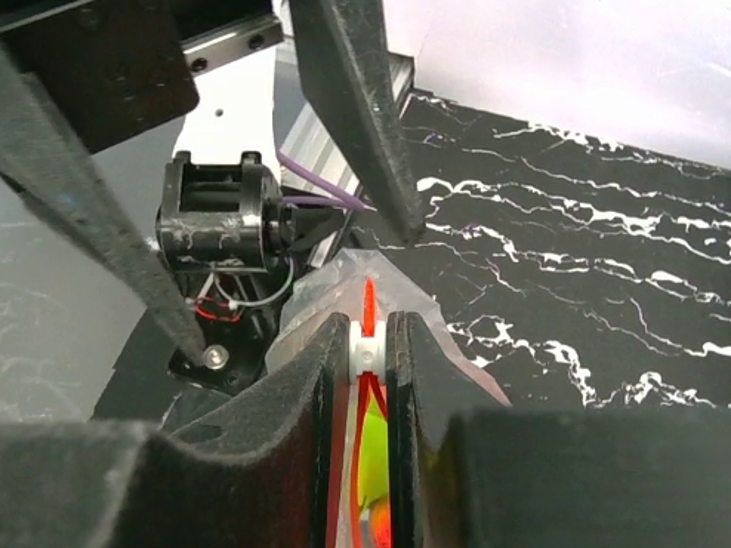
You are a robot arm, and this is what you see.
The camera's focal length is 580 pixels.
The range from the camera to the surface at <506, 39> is 56.8 centimeters.
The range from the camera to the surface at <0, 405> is 46.4 centimeters.
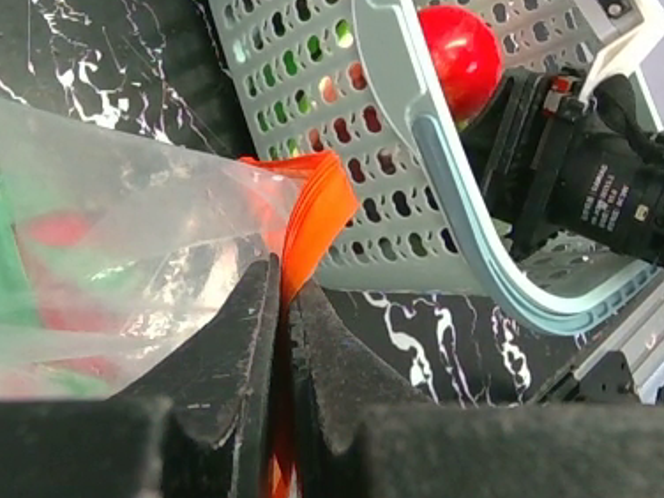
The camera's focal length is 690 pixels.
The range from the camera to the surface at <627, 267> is 35.6 centimeters.
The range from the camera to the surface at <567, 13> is 43.1 centimeters.
